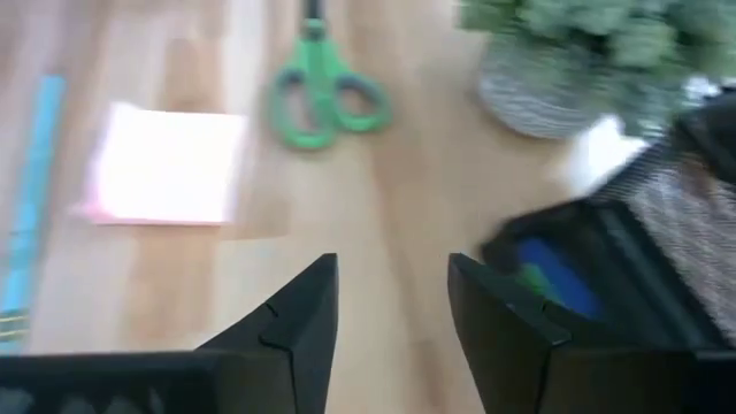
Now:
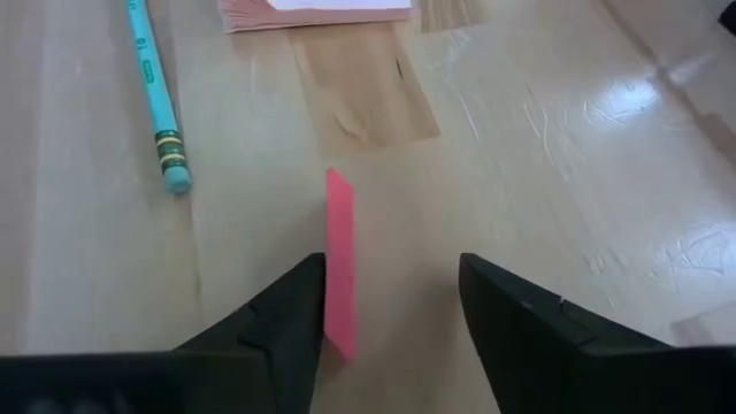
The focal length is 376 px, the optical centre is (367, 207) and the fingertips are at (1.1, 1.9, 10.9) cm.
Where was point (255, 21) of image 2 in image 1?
[111, 220]
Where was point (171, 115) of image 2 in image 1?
[23, 295]
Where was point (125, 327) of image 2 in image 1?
out of view
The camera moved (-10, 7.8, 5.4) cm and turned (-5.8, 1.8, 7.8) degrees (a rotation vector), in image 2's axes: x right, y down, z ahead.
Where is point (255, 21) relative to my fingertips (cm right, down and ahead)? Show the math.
Same point in image 1: (111, 220)
Lens distortion: small
With the camera's turn undone = (111, 220) rotated by (5.8, -1.8, -7.8) degrees = (96, 218)
Parallax in y = 218 - 21 = 197 px
Pixels from centre = 218 - 207 = 11 px
Depth = (focal length * move down - pixels from centre * move ahead) / parallax = (376 * 7.8 - 11 * 5.4) / 197 = (2932.8 - 59.4) / 197 = 2873.4 / 197 = 14.6 cm
Right of the camera = (x - centre x) * depth / focal length = (255 - 367) * 14.6 / 376 = -4.3 cm
Down from the camera = (y - centre y) * depth / focal length = (21 - 207) * 14.6 / 376 = -7.2 cm
Offset = (right, down, depth) - fingertips = (-4.3, -7.2, 14.6) - (1.1, 1.9, 10.9) = (-5.4, -9.1, 3.7) cm
Would closing now pinch that exact spot? no
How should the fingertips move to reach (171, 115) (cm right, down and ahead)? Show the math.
Same point in image 1: (23, 295)
Lens distortion: small
With the camera's turn undone = (23, 295) rotated by (5.8, -1.8, -7.8) degrees = (22, 304)
Parallax in y = 304 - 115 = 189 px
Pixels from centre = 304 - 207 = 97 px
Depth = (focal length * move down - pixels from centre * move ahead) / parallax = (376 * 7.8 - 97 * 5.4) / 189 = (2932.8 - 523.8) / 189 = 2409 / 189 = 12.7 cm
Right of the camera = (x - centre x) * depth / focal length = (171 - 367) * 12.7 / 376 = -6.6 cm
Down from the camera = (y - centre y) * depth / focal length = (115 - 207) * 12.7 / 376 = -3.1 cm
Offset = (right, down, depth) - fingertips = (-6.6, -3.1, 12.7) - (1.1, 1.9, 10.9) = (-7.7, -5.0, 1.8) cm
Would closing now pinch that exact spot? no
